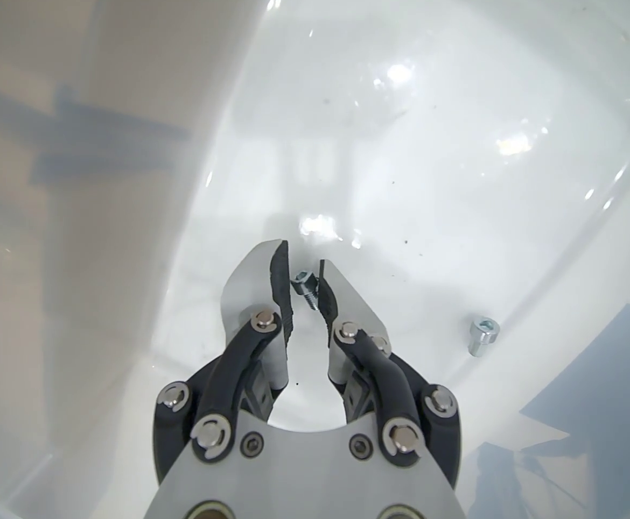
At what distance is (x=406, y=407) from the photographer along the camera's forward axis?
6.7 cm

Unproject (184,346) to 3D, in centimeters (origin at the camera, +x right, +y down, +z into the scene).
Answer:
(-8.1, 5.4, 15.4)

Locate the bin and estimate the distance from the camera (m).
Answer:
(345, 136), 0.113 m

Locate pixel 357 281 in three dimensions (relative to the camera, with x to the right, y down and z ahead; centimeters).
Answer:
(2.2, 1.1, 13.6)

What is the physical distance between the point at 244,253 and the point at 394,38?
4.43 inches

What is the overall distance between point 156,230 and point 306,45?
0.103m

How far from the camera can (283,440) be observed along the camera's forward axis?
5.9 centimetres

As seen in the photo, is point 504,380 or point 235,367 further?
point 504,380

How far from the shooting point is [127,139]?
3.14 inches

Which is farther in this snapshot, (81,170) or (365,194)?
(365,194)

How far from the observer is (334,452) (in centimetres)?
5.8

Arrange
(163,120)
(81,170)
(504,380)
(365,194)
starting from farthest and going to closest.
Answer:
(504,380) > (365,194) > (163,120) > (81,170)

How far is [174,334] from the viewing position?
0.496ft

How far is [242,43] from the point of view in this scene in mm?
99

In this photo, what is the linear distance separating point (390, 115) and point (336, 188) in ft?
0.121

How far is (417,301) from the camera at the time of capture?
0.452 ft

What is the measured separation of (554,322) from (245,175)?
18.1 cm

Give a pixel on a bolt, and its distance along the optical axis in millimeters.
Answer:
[302,288], 126 millimeters

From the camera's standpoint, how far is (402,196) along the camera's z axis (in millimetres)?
120
